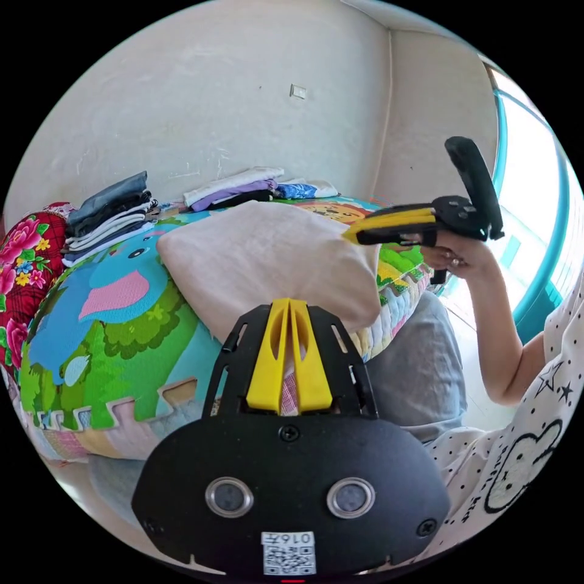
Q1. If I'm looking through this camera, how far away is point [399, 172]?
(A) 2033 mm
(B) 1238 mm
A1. (B)

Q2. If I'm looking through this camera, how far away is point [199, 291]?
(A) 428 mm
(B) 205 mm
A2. (B)

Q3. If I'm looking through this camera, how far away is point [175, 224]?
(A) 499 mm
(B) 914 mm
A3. (A)

